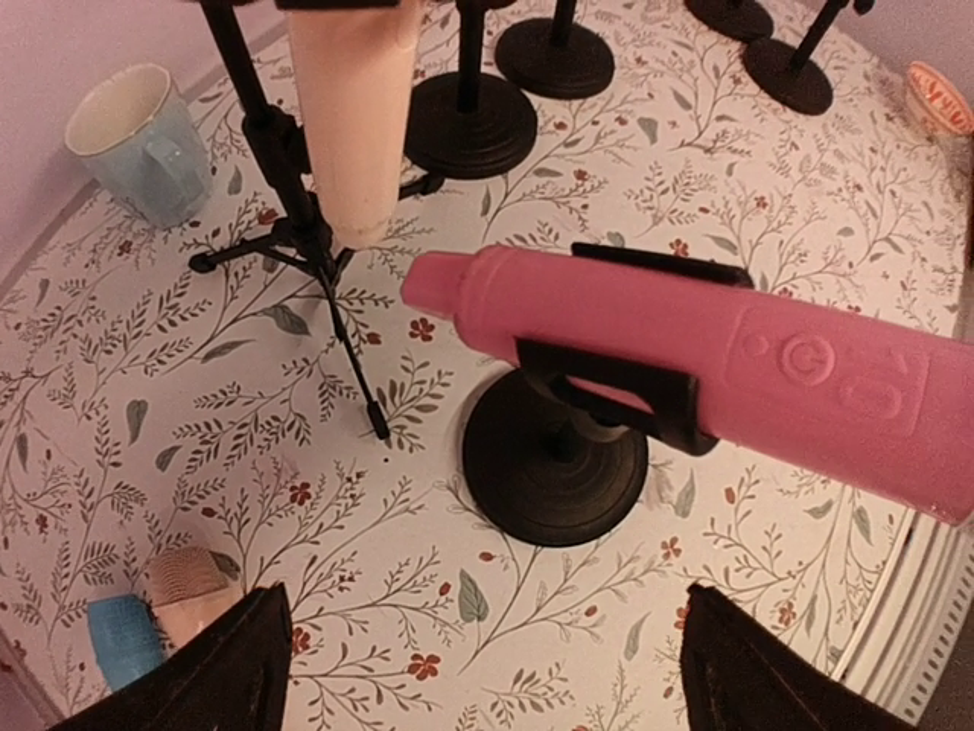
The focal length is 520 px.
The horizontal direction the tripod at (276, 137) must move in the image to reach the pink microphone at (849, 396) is right.
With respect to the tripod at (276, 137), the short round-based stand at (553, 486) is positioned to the right in the frame.
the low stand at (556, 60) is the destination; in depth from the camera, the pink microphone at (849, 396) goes farther
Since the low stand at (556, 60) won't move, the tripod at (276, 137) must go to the right in the image to meet it.
